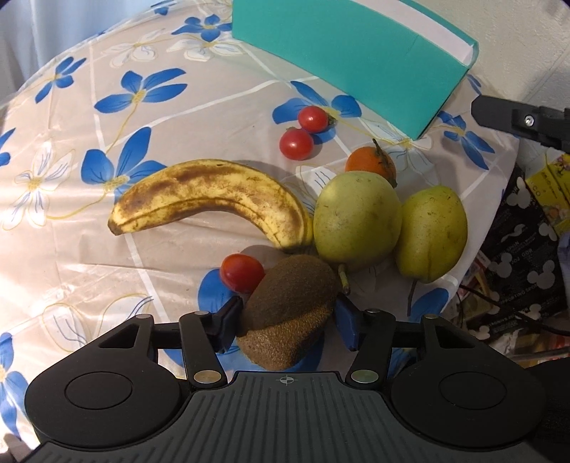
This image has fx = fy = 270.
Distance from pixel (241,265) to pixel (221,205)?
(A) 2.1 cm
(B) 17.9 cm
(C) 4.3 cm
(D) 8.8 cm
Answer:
(C)
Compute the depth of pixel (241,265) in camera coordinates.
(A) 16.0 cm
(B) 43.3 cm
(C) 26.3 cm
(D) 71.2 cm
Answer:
(A)
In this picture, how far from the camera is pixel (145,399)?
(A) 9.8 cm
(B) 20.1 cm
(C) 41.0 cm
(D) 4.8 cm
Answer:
(D)
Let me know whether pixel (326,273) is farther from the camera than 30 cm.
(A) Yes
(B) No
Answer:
(B)
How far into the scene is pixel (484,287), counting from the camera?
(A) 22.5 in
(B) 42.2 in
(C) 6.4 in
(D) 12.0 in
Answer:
(A)
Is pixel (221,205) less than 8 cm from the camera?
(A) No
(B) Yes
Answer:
(A)
